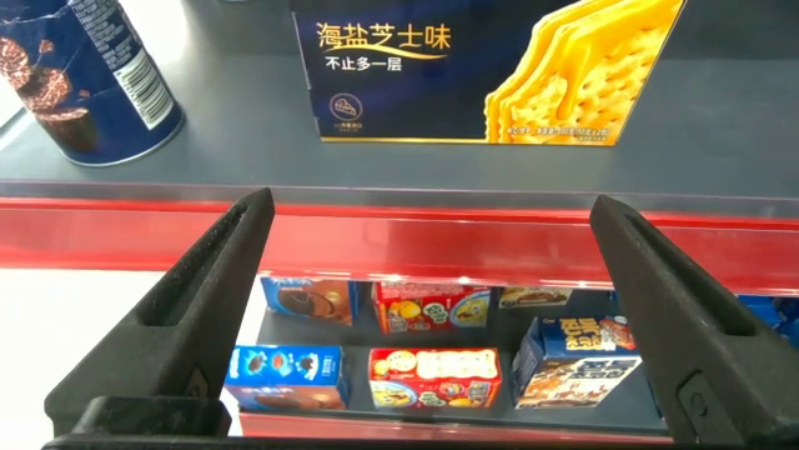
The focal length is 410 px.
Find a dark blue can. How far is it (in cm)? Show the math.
Position in the image: (106, 76)
Edges: (25, 106), (139, 38)
Apparent size = √((139 − 25)² + (106 − 38)²) = 133 px
Real size ≈ 5.6 cm
Depth = focal length × real size / apparent size = 410 × 5.6 / 133 = 17.3 cm
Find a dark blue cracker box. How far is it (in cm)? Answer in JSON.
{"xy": [487, 68], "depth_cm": 17.6}
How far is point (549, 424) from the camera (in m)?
0.473
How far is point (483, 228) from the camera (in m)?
0.185
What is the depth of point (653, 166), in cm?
19.7
